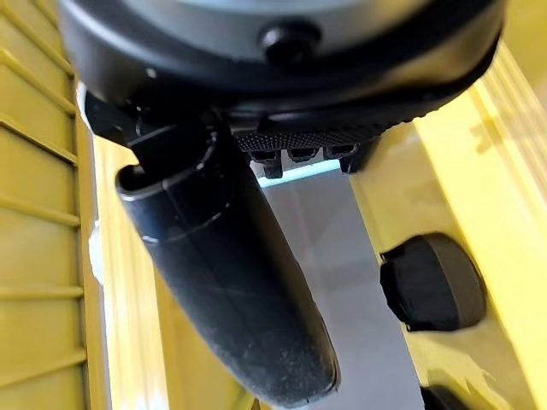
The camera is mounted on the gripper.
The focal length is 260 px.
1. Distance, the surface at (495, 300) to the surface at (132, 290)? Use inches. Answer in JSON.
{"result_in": 16.2}
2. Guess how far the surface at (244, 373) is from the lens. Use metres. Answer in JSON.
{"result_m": 0.071}
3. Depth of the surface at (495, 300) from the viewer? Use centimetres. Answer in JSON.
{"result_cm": 31.7}
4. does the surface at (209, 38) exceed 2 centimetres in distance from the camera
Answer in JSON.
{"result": true}
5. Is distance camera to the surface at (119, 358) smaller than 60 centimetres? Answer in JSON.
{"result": true}
